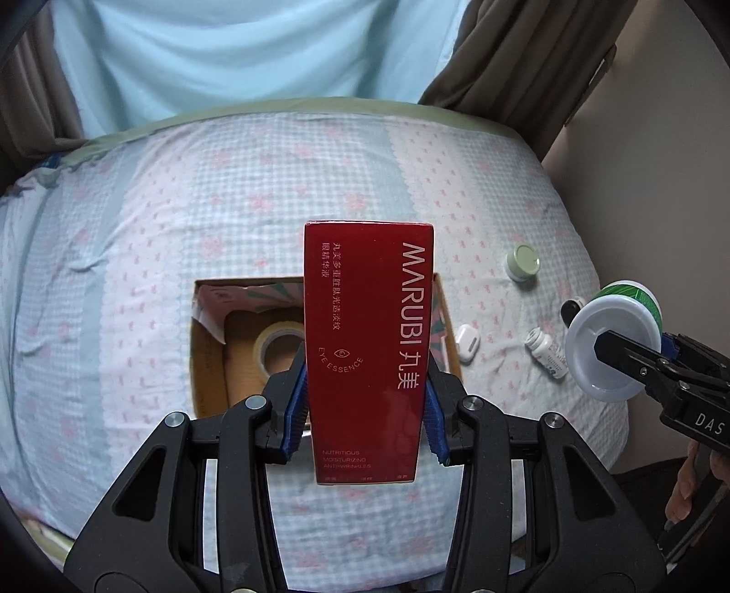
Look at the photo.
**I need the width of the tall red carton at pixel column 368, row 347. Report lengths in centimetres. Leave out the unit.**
3.8

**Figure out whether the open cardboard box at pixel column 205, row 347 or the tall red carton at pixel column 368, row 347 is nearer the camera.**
tall red carton

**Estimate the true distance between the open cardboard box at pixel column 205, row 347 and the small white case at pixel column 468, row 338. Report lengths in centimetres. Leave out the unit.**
37.5

